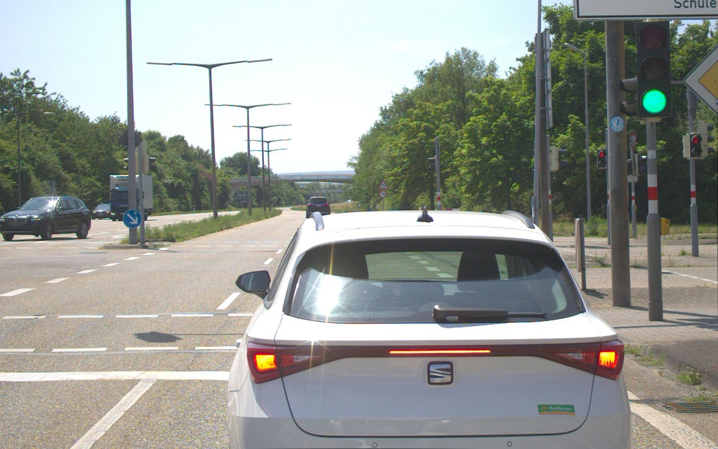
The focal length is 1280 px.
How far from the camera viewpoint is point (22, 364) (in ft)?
38.7

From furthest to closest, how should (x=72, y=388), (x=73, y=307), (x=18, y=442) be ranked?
(x=73, y=307), (x=72, y=388), (x=18, y=442)

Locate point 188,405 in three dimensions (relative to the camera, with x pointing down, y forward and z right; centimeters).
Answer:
(135, 938, -123)

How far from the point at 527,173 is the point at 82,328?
50.5m

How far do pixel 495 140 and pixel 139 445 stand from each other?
59.4 metres

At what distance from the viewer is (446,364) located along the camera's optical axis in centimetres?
478

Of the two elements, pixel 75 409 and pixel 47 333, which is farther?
pixel 47 333

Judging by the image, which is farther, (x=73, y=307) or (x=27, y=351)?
(x=73, y=307)

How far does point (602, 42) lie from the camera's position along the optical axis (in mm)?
60983

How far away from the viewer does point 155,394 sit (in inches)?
393

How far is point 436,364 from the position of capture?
4.79 m

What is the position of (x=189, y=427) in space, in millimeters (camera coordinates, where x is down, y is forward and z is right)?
(1365, 8476, -1107)

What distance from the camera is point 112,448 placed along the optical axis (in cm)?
780

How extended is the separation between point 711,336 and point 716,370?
3121 millimetres

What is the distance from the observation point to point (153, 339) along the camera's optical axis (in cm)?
1373

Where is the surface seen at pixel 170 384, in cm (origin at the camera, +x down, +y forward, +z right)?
(133, 1041, -151)

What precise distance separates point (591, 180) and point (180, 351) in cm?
4897

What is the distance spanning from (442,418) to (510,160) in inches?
2331

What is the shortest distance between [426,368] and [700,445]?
3.57 metres

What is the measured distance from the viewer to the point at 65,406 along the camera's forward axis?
9463 millimetres

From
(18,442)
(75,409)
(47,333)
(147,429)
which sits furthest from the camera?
(47,333)

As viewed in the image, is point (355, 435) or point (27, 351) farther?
point (27, 351)

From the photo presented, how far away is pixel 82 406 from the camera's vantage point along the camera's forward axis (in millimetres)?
9349
